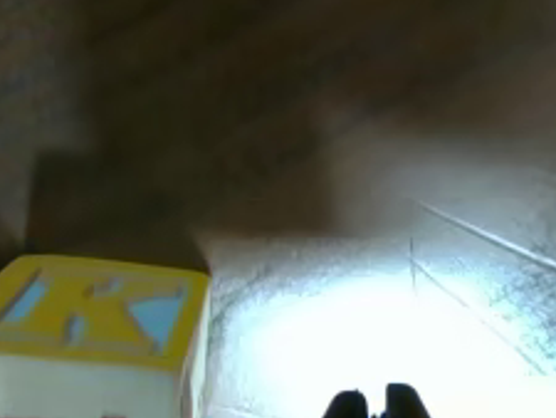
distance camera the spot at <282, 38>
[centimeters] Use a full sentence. In this image, the depth of the spot at <282, 38> is roughly 11.5 centimetres.
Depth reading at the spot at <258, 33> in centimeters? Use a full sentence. From the viewpoint of this photo, the spot at <258, 33> is 11.5 centimetres away.
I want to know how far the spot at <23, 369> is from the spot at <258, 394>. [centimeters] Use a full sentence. Measured point to point, the spot at <23, 369> and the spot at <258, 394> are 4.5 centimetres apart.
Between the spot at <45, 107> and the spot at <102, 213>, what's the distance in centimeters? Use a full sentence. A string stretched from the spot at <45, 107> to the spot at <102, 213> would measure 1.8 centimetres.
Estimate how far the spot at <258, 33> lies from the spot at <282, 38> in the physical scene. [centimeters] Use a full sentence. The Euclidean distance from the spot at <282, 38> to the spot at <258, 33> measures 0.4 centimetres.
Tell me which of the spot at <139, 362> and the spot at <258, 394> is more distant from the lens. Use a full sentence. Looking at the spot at <139, 362> and the spot at <258, 394>, the one further back is the spot at <258, 394>.
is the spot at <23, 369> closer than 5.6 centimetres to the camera No
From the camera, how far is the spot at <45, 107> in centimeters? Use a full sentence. The camera sees the spot at <45, 107> at a depth of 12.1 centimetres.
